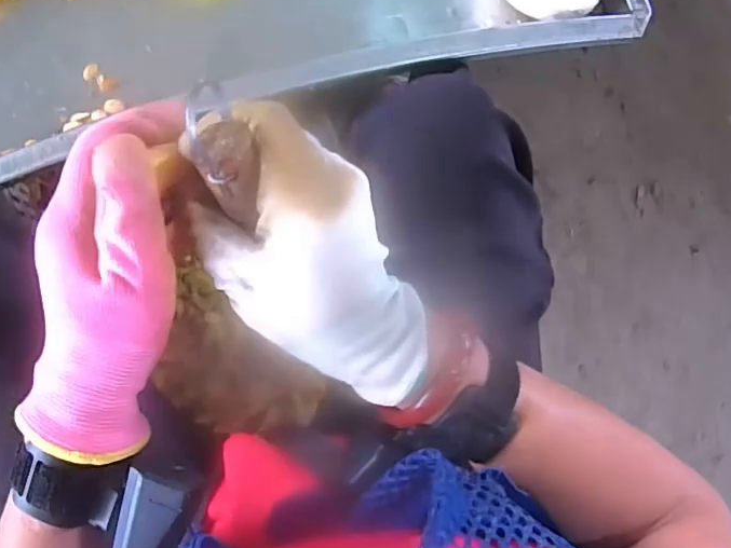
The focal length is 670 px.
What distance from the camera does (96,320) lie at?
0.257 meters

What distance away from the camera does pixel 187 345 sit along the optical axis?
75.9 centimetres

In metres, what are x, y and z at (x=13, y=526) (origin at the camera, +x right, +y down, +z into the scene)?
(-0.176, 0.120, 0.278)

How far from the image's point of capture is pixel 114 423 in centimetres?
27.6

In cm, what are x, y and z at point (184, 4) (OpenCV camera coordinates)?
(-14.7, -23.3, 51.4)

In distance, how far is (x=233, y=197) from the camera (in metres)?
0.263

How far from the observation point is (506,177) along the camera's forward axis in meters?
0.457

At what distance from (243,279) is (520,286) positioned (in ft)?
0.758

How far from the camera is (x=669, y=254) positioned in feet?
3.352

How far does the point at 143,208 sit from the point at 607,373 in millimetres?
855

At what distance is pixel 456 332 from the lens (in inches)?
12.13

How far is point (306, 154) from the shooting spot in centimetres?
25.8

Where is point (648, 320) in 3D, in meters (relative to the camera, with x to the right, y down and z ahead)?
(0.452, 0.060, 0.993)

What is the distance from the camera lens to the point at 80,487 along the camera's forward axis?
274 millimetres
